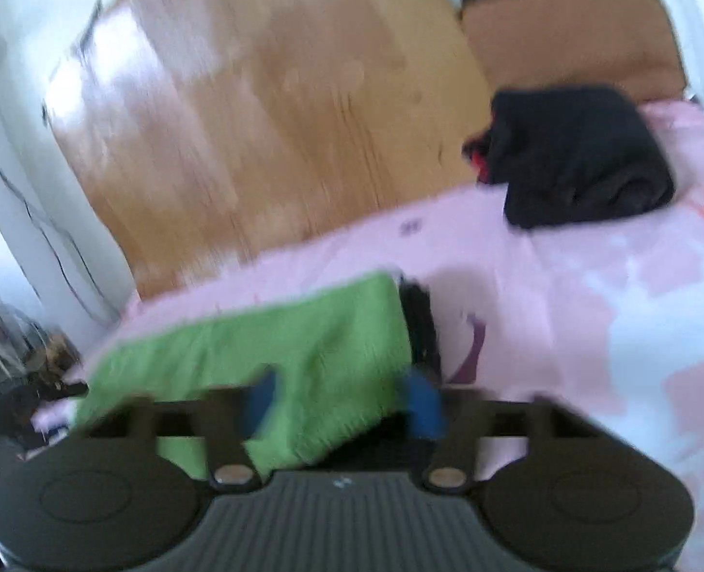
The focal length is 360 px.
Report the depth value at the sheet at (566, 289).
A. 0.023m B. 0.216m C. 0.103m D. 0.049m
B.

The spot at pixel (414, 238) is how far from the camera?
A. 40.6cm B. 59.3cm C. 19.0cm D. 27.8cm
A.

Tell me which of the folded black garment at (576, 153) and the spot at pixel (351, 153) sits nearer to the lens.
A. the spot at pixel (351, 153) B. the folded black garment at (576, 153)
B.

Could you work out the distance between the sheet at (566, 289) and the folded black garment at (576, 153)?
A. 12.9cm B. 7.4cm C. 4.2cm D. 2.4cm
A.

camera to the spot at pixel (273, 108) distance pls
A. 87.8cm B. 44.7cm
B.

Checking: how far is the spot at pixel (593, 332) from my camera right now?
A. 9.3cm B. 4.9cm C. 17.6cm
C.

